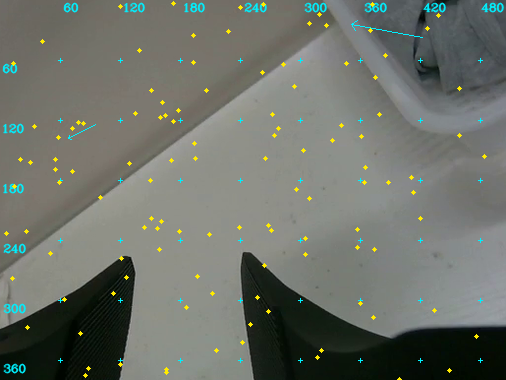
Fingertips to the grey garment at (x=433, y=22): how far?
31.1 cm.

